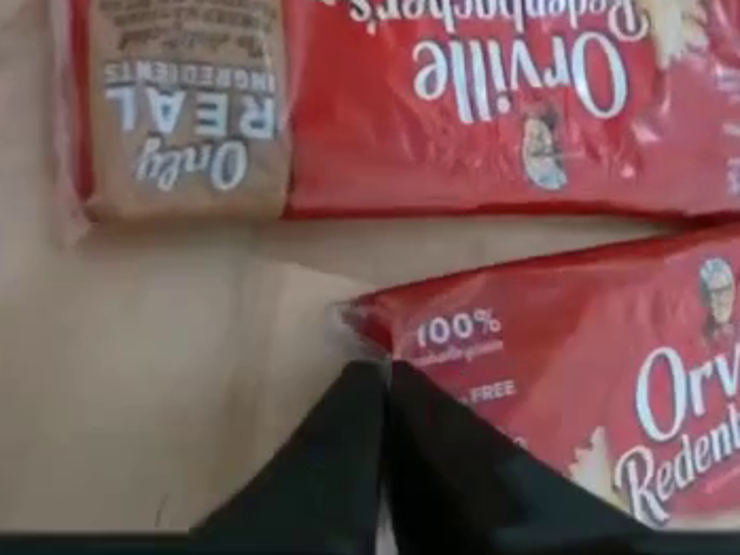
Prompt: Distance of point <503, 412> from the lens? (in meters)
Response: 0.115 meters.

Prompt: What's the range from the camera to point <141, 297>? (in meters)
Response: 0.096 meters.

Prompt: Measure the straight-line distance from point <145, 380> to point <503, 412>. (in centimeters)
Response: 5.7 centimeters.

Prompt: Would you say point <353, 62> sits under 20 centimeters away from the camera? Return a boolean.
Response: True

